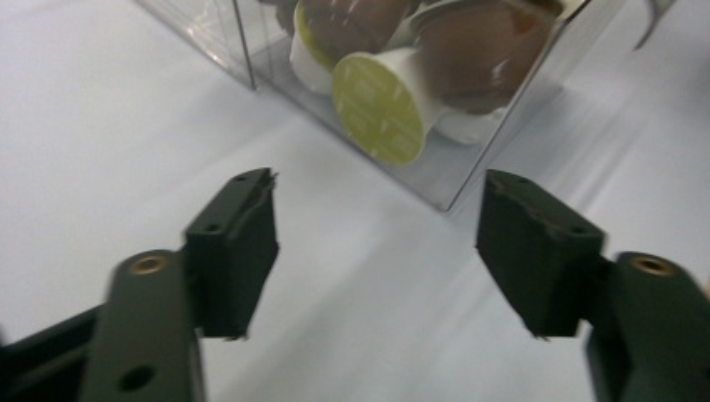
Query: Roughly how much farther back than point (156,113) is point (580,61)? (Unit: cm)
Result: 4.1
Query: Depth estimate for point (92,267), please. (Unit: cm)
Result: 14.9
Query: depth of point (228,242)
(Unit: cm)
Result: 7.1
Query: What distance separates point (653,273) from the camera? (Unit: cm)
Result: 6.6
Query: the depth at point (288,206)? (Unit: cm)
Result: 17.0
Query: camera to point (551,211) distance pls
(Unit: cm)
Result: 8.0
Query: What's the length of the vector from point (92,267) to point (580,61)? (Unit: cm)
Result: 30.3
